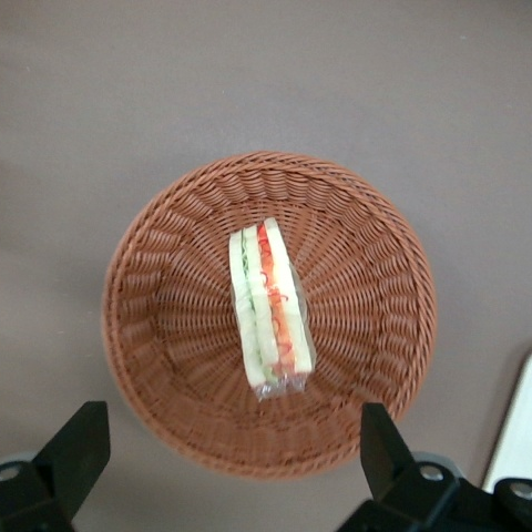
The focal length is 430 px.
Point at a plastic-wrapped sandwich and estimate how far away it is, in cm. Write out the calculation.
Position in the image: (270, 309)
Opposite edges: (236, 314), (303, 301)
Size in the image = √((303 - 236)² + (314 - 301)²) = 68 px
Physical size ≈ 5.3 cm
Depth = focal length · physical size / size in the image = 430 · 5.3 / 68 = 33.5 cm
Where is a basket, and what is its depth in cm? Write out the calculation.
Position in the image: (170, 327)
Opposite edges: (144, 422), (392, 206)
Size in the image = √((392 - 144)² + (422 - 206)²) = 329 px
Physical size ≈ 29.2 cm
Depth = focal length · physical size / size in the image = 430 · 29.2 / 329 = 38.2 cm
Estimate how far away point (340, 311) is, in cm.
41.4
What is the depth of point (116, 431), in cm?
43.9
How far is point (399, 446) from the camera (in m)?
0.118
